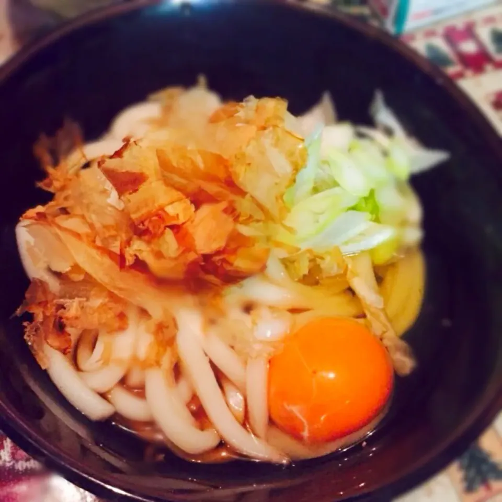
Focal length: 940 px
The real width of the raw egg yolk at 329,380 is roughly 4 cm.
The thick white noodle at 215,392 lies at roughly 29 cm from the camera.
The depth of the raw egg yolk at 329,380 is 28 cm.
